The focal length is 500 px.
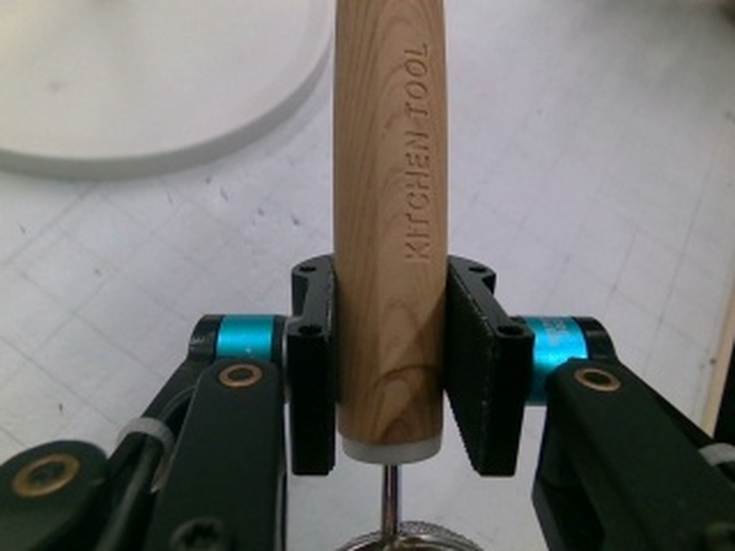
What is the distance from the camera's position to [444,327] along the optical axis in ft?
0.28

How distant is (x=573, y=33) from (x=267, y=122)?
0.20 meters

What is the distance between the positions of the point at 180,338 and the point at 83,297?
0.04 metres

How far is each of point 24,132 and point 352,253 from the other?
0.17 meters

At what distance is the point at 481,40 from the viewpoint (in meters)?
0.28

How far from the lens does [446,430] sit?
0.595 feet

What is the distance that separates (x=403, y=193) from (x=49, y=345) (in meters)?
0.14

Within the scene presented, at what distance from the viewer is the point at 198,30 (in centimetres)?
21.6

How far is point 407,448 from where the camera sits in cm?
8.6

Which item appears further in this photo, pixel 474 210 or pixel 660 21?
pixel 660 21

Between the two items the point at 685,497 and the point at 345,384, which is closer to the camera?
the point at 685,497

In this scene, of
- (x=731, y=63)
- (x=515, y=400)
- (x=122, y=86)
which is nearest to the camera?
(x=515, y=400)

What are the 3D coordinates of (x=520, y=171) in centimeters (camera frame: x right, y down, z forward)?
(7.3, -5.0, 24.2)

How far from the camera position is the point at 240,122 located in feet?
0.66

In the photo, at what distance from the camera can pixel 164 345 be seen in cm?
16.8

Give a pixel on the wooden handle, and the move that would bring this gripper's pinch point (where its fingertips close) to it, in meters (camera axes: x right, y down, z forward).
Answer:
[393, 219], offset (0.001, -0.016, -0.038)

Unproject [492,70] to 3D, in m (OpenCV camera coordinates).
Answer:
(0.066, -0.109, 0.267)

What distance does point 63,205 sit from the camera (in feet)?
0.59
